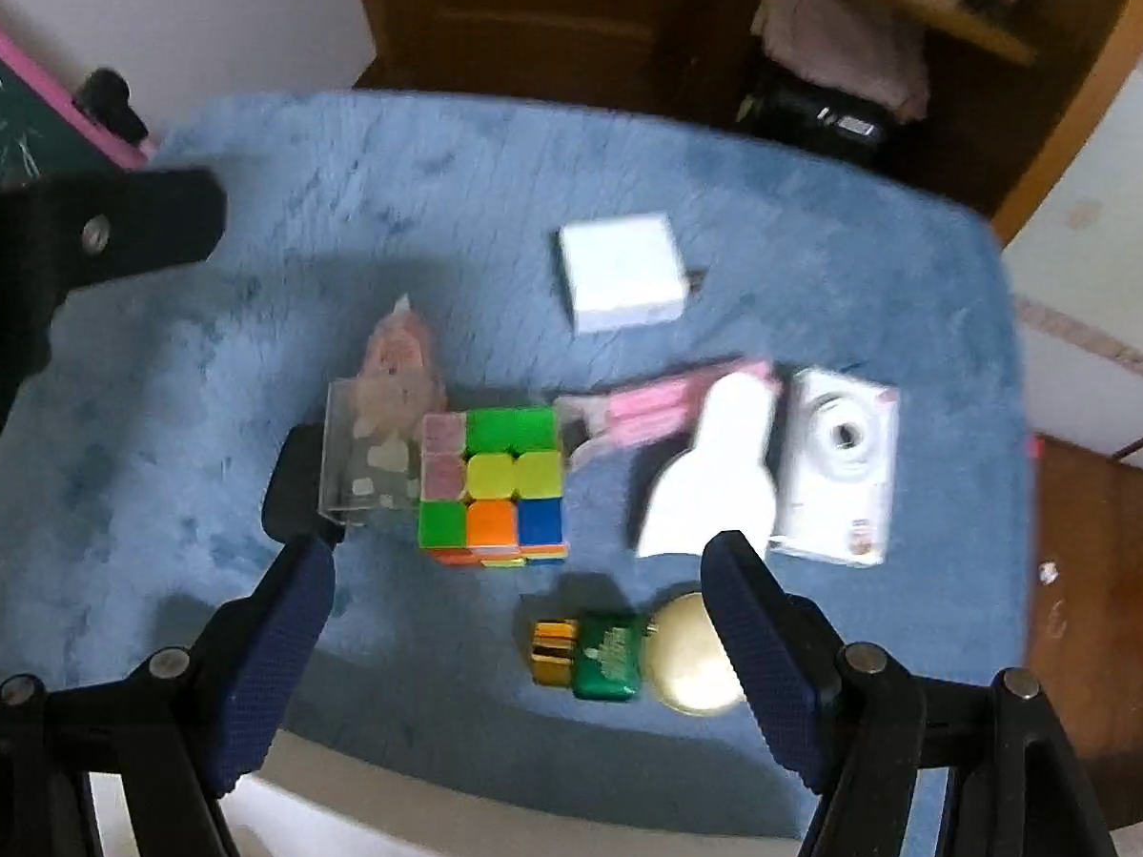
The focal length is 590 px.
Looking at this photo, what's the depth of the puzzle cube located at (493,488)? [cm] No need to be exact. 21 centimeters
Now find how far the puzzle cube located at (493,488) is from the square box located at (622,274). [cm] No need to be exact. 12 centimeters
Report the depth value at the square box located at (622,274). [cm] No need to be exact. 28 centimeters
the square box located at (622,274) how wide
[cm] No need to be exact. 6 centimeters
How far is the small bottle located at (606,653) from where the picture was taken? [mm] 201 millimeters
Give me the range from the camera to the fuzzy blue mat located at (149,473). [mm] 284 millimeters
